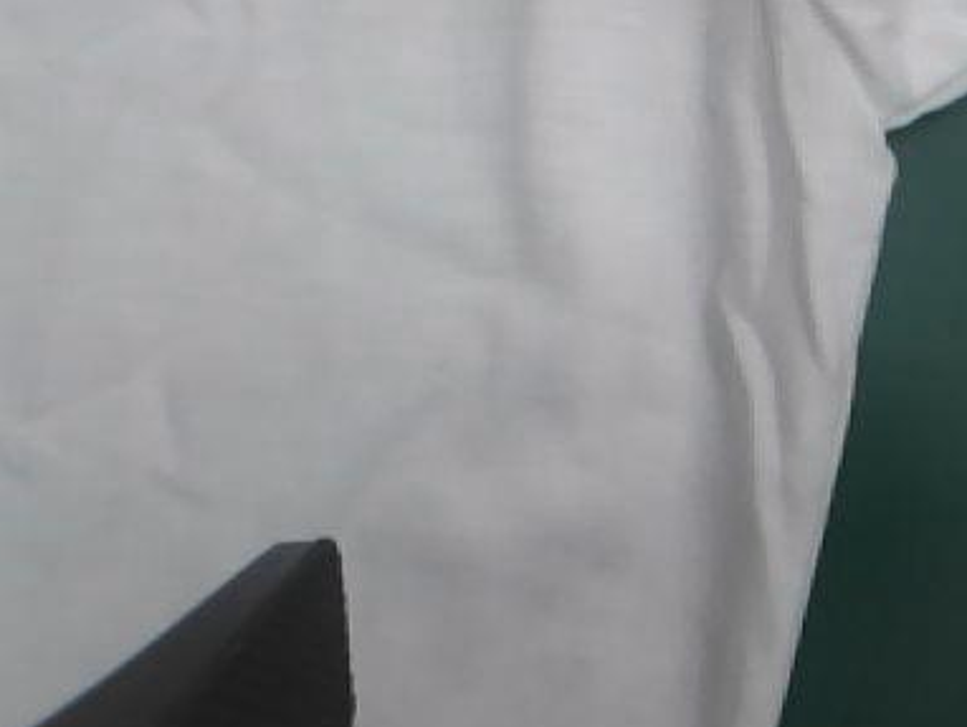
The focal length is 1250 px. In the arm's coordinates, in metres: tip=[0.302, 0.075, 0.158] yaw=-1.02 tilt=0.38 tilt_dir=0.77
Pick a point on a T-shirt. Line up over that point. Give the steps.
T-shirt: at (368, 155)
Going straight down, the gripper lands at: (691, 504)
Error right in the image: about -0.056 m
Error up in the image: about 0.056 m
Image right, in the arm's axes = (cos(yaw), sin(yaw)) = (cos(-1.02), sin(-1.02)) = (0.523, -0.852)
Image up, in the arm's axes = (-sin(yaw), cos(yaw)) = (0.852, 0.523)
Move = error right * image right + error up * image up = -0.056 * (0.523, -0.852) + 0.056 * (0.852, 0.523) = (0.018, 0.077) m
Goal = tip + move = (0.302, 0.075) + (0.018, 0.077) = (0.320, 0.152) m
Distance to move = sqrt(0.018^2 + 0.077^2) = 0.079 m
Lined up already (within 0.02 m)? 0.079 >= 0.02, so no
